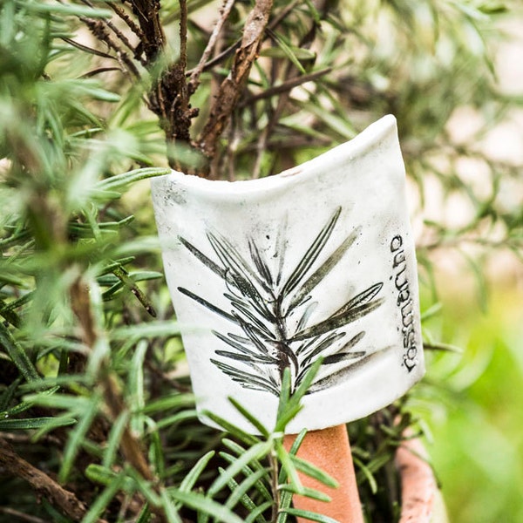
The vector from the bare branch at 285,86 to the white ceramic tag at 298,283 has a length of 2.9 in.
The bare branch at 285,86 is roughly 0.1 in across.
The physical width of the white ceramic tag comes out to 2.5 in.
Depth-wise, of the bare branch at 285,86 and the white ceramic tag, the nearer is the white ceramic tag.
